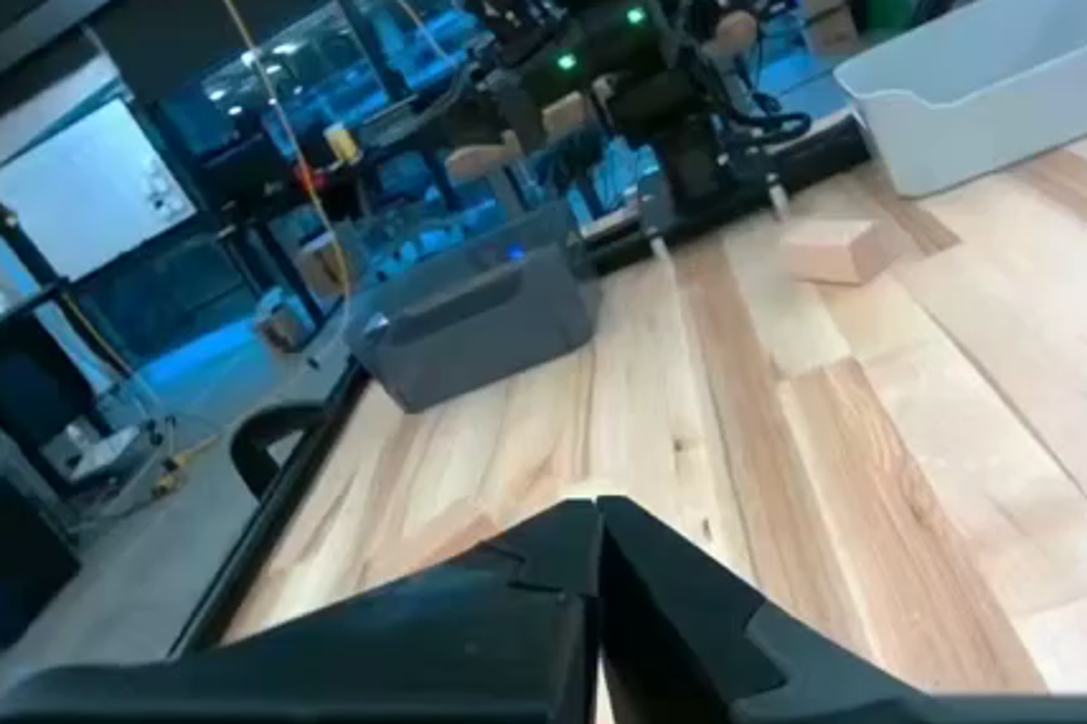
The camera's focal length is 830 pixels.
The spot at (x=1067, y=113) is 0.022 m above the table.
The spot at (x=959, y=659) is 0.000 m above the table.
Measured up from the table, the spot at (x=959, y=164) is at 0.016 m.
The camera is 0.238 m above the table.
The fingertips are 0.176 m off the table.
